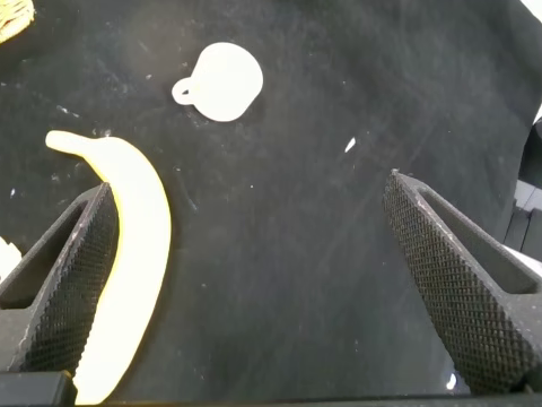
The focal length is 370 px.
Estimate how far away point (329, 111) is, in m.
0.368
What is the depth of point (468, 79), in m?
0.467
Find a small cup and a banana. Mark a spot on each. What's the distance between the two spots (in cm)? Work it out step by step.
Small cup: pixel (223, 85), depth: about 28.8 cm
Banana: pixel (122, 167), depth: about 25.0 cm
Offset in the image plane: about 9.8 cm
Depth offset = 28.8 - 25.0 = 3.8 cm
Straight-line distance = sqrt(offset in the image plane^2 + depth offset^2) = sqrt(9.8^2 + 3.8^2) = 10.5 cm
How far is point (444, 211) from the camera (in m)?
0.100
